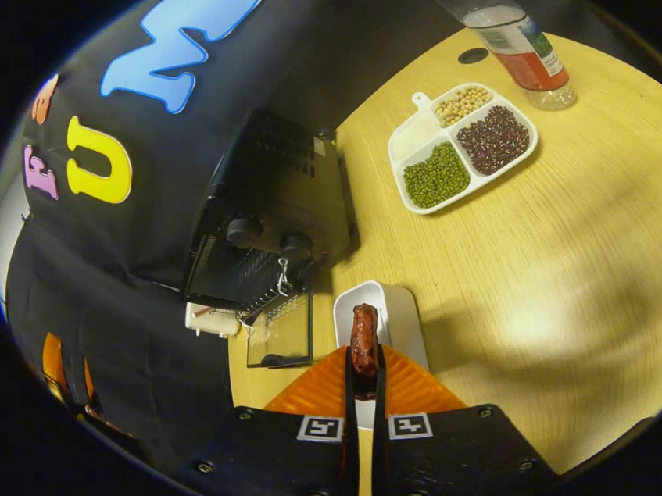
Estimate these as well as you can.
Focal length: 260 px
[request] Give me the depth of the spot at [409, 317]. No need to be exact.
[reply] 20 cm.
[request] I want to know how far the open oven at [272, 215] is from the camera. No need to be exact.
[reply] 25 cm.
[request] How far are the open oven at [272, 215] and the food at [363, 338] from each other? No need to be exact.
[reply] 18 cm.
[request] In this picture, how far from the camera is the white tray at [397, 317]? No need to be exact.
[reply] 19 cm.
